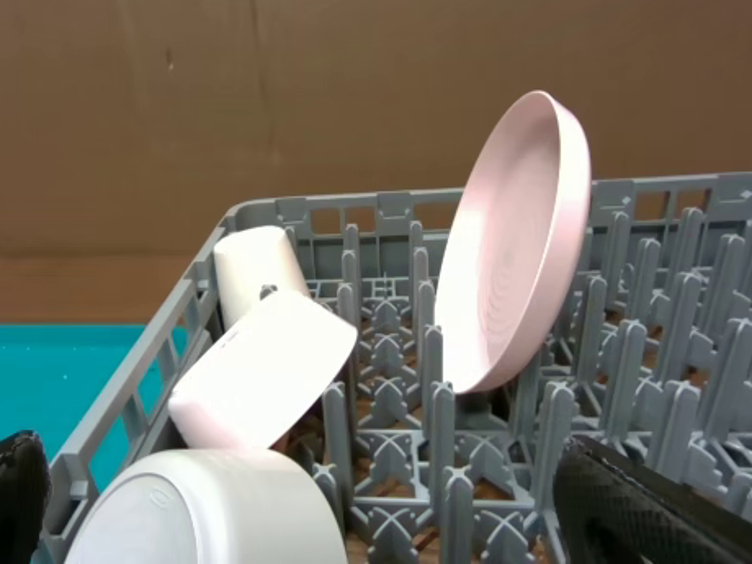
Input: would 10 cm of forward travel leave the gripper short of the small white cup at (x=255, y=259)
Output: yes
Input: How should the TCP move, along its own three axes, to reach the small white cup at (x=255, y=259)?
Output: left: 3.3 cm, down: 8.1 cm, forward: 27.8 cm
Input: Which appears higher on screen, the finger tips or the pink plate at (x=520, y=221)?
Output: the pink plate at (x=520, y=221)
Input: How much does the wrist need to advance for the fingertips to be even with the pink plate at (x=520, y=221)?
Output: roughly 25.3 cm
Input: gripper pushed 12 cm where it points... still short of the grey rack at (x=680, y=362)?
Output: yes
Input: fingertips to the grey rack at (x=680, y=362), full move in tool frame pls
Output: right: 24.5 cm, down: 12.5 cm, forward: 21.4 cm
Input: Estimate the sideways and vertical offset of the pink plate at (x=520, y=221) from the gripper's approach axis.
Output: right: 14.1 cm, down: 4.4 cm
